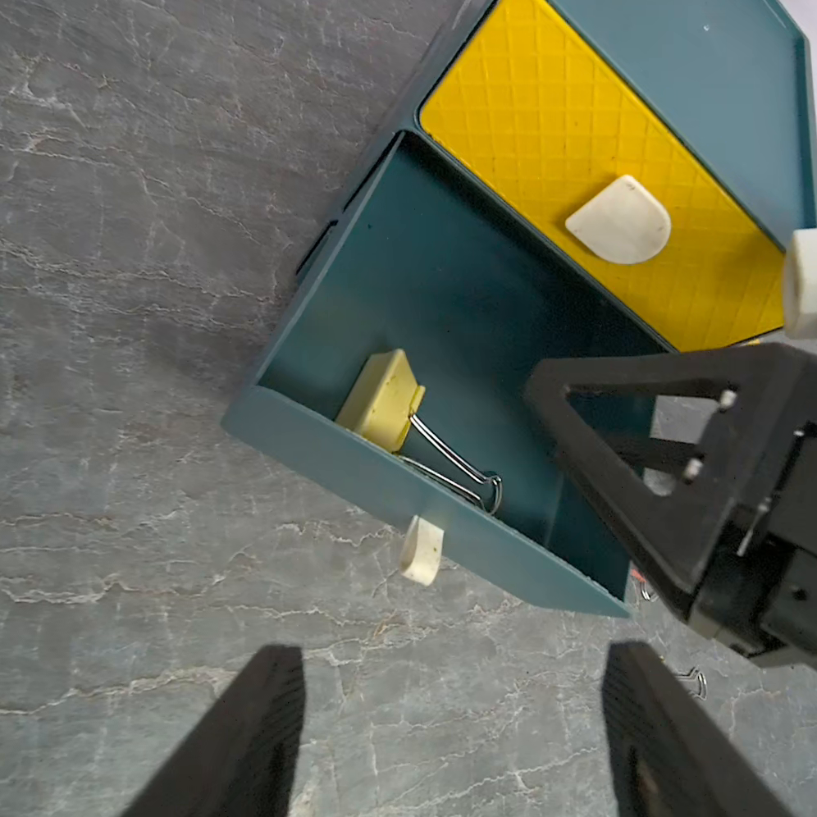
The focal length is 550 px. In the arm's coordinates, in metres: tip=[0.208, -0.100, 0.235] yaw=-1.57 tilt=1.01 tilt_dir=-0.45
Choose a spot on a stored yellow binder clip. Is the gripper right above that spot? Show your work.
Stored yellow binder clip: pixel (385, 394)
Where the gripper would land: (181, 631)
Offset right in the picture ≈ 0.055 m
Offset up in the picture ≈ 0.095 m
Picture right, in the arm's axes = (cos(yaw), sin(yaw)) = (cos(-1.57), sin(-1.57)) = (0.001, -1.000)
Picture up, in the arm's axes = (-sin(yaw), cos(yaw)) = (1.000, 0.001)
Move = offset right · picture right + offset up · picture up = 0.055 · (0.001, -1.000) + 0.095 · (1.000, 0.001) = (0.095, -0.055) m
Goal = tip + move = (0.208, -0.100) + (0.095, -0.055) = (0.303, -0.155) m
Length of the move = √(0.095² + (-0.055)²) = 0.110 m
Lined up (within 0.02 m)? 0.110 ≥ 0.02, so no
